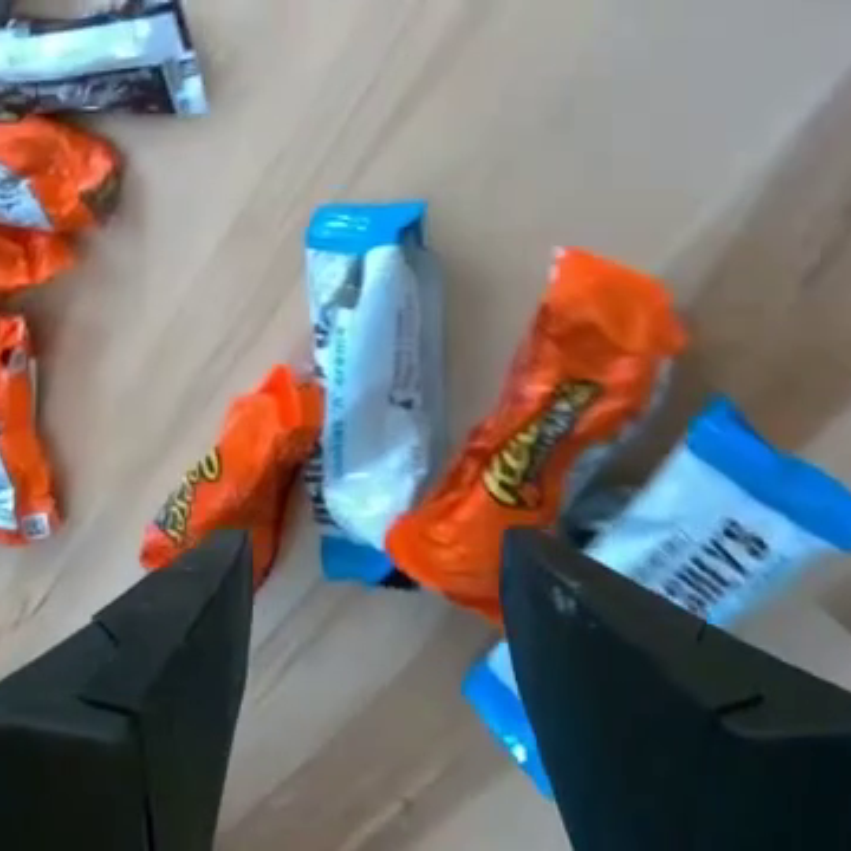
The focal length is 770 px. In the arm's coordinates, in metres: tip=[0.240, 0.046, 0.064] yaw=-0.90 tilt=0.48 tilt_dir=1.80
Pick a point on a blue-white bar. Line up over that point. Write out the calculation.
Blue-white bar: at (369, 379)
Where the gripper would land: (479, 484)
Gap right in the image ~ -0.025 m
Gap up in the image ~ 0.021 m
Image right, in the arm's axes = (cos(yaw), sin(yaw)) = (cos(-0.90), sin(-0.90)) = (0.622, -0.783)
Image up, in the arm's axes = (-sin(yaw), cos(yaw)) = (0.783, 0.622)
Move = gap right * image right + gap up * image up = -0.025 * (0.622, -0.783) + 0.021 * (0.783, 0.622) = (0.001, 0.033) m
Target = tip + move = (0.240, 0.046) + (0.001, 0.033) = (0.241, 0.079) m
Distance to move = sqrt(0.001**2 + 0.033**2) = 0.033 m
Lined up already (within 0.02 m)? 0.033 >= 0.02, so no
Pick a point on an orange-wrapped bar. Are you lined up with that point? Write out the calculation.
Orange-wrapped bar: at (523, 450)
Where the gripper would land: (479, 484)
Gap right in the image ~ 0.009 m
Gap up in the image ~ 0.008 m
Image right, in the arm's axes = (cos(yaw), sin(yaw)) = (cos(-0.90), sin(-0.90)) = (0.622, -0.783)
Image up, in the arm's axes = (-sin(yaw), cos(yaw)) = (0.783, 0.622)
Move = gap right * image right + gap up * image up = 0.009 * (0.622, -0.783) + 0.008 * (0.783, 0.622) = (0.012, -0.002) m
Target = tip + move = (0.240, 0.046) + (0.012, -0.002) = (0.252, 0.044) m
Distance to move = sqrt(0.012**2 + (-0.002)**2) = 0.012 m
Lined up (within 0.02 m)? 0.012 < 0.02, so yes
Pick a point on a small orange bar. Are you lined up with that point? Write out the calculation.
Small orange bar: at (228, 473)
Where the gripper would land: (479, 484)
Gap right in the image ~ -0.056 m
Gap up in the image ~ -0.001 m
Image right, in the arm's axes = (cos(yaw), sin(yaw)) = (cos(-0.90), sin(-0.90)) = (0.622, -0.783)
Image up, in the arm's axes = (-sin(yaw), cos(yaw)) = (0.783, 0.622)
Move = gap right * image right + gap up * image up = -0.056 * (0.622, -0.783) + (-0.001) * (0.783, 0.622) = (-0.036, 0.043) m
Target = tip + move = (0.240, 0.046) + (-0.036, 0.043) = (0.204, 0.089) m
Distance to move = sqrt((-0.036)**2 + 0.043**2) = 0.056 m
Lined up (within 0.02 m)? 0.056 >= 0.02, so no
